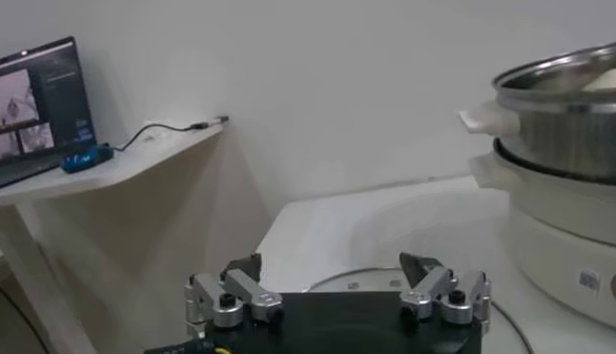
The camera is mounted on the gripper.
Prompt: the camera and the steamer located at column 578, row 181 less than 20 centimeters apart? Yes or no?
Response: No

Prompt: the camera and the spot at pixel column 299, row 312 less than 7.2 centimeters apart? Yes or no?
Response: No

Prompt: the camera and the spot at pixel column 448, row 107 less than 200 centimeters apart? Yes or no?
Response: Yes

